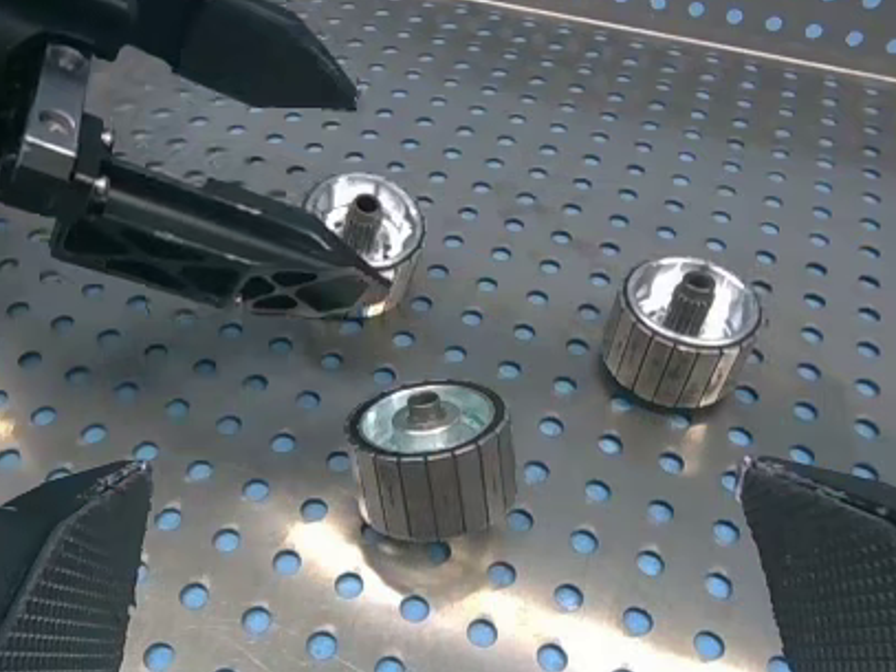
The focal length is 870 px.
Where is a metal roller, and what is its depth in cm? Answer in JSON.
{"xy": [432, 443], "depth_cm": 18.8}
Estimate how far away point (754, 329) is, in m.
0.223
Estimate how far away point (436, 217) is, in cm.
29.1
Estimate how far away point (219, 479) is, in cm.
22.0
